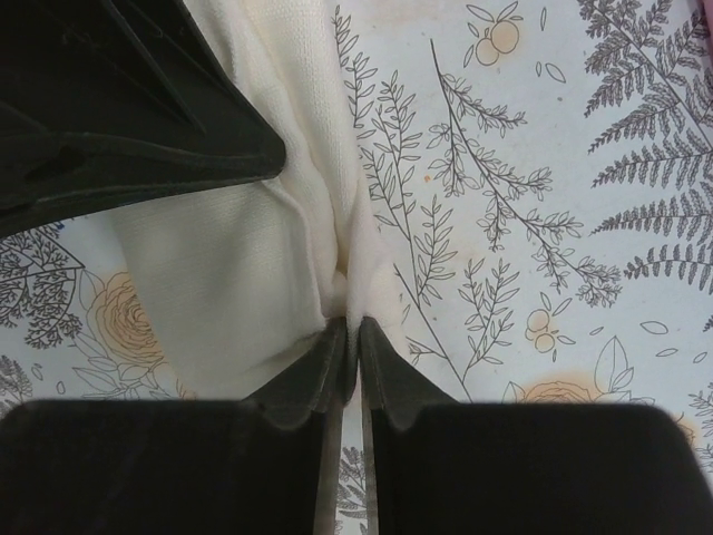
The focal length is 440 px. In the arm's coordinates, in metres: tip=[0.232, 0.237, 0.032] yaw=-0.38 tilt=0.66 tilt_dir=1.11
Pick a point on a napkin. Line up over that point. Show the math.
Napkin: at (223, 268)
Spot straight below the gripper: (352, 328)
Offset right in the picture ≈ -0.042 m
Offset up in the picture ≈ 0.022 m
Picture right, in the arm's axes = (cos(yaw), sin(yaw)) = (cos(-0.38), sin(-0.38)) = (0.929, -0.371)
Picture up, in the arm's axes = (-sin(yaw), cos(yaw)) = (0.371, 0.929)
Move = offset right × picture right + offset up × picture up = -0.042 × (0.929, -0.371) + 0.022 × (0.371, 0.929) = (-0.031, 0.036) m
Target = tip + move = (0.232, 0.237) + (-0.031, 0.036) = (0.201, 0.273) m
Distance to move = √((-0.031)² + 0.036²) = 0.048 m
Lined up before moving (within 0.02 m)? 0.048 ≥ 0.02, so no
